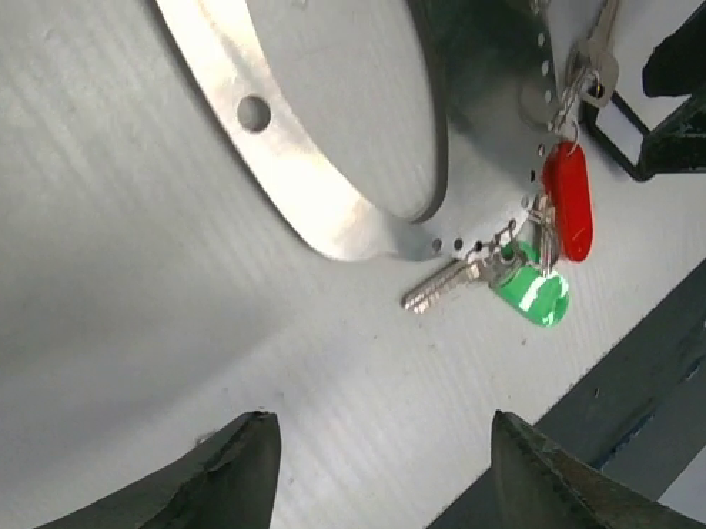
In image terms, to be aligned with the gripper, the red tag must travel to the left.
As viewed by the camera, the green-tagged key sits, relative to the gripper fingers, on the right.
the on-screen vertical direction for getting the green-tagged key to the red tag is up
